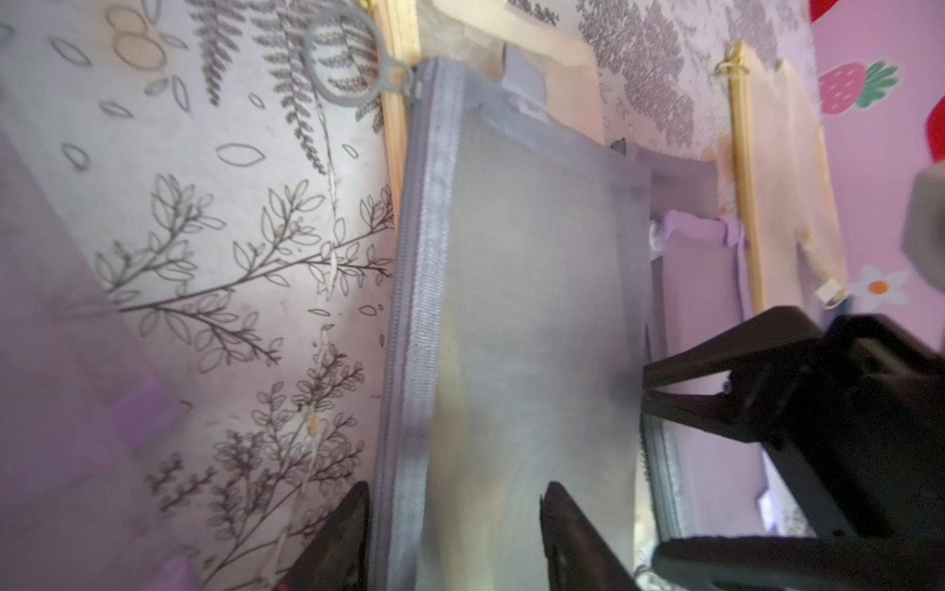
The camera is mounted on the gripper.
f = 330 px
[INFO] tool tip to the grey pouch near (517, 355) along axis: 4.2 cm
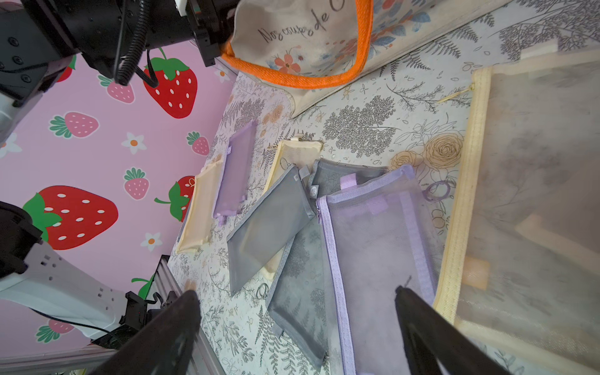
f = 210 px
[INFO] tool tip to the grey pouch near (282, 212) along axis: 25.0 cm
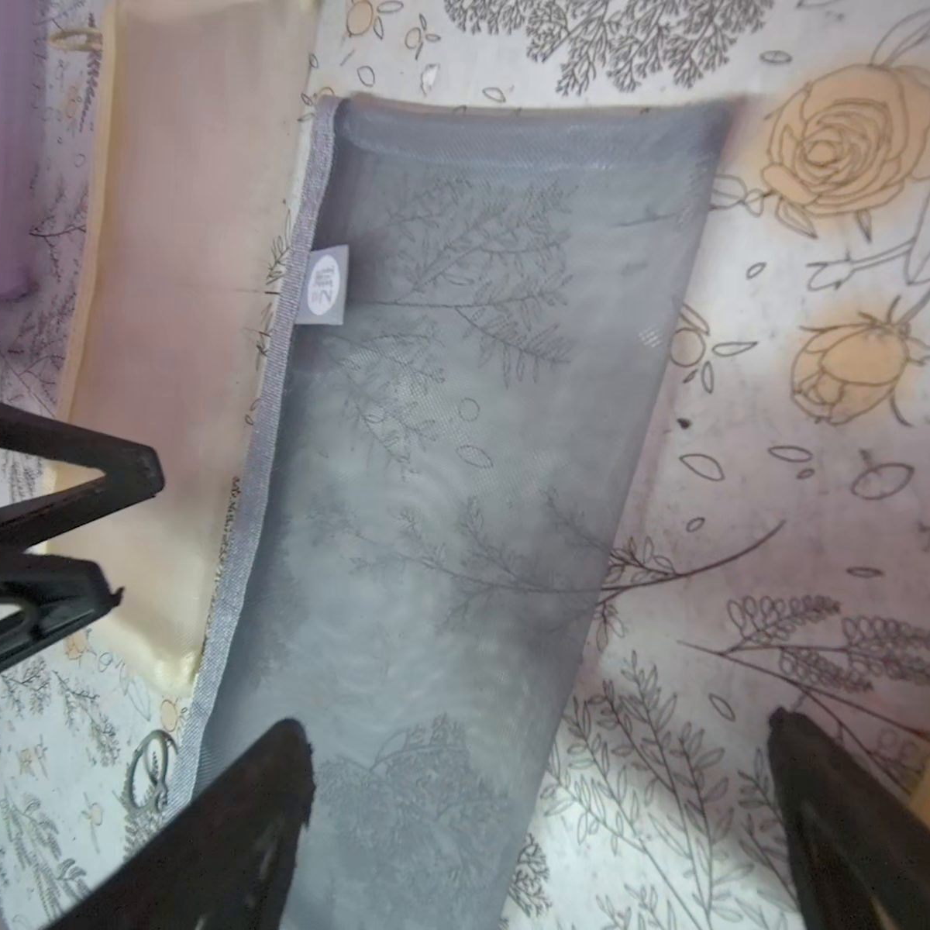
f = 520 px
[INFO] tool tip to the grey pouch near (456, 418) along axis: 6.4 cm
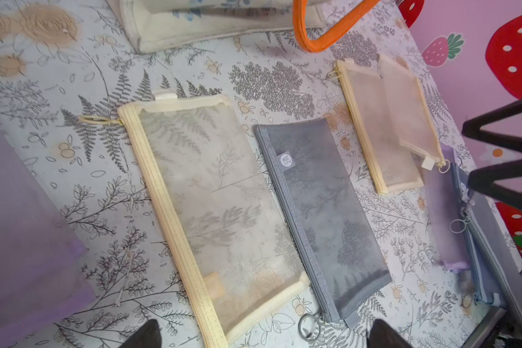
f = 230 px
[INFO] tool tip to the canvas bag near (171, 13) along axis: 26.2 cm
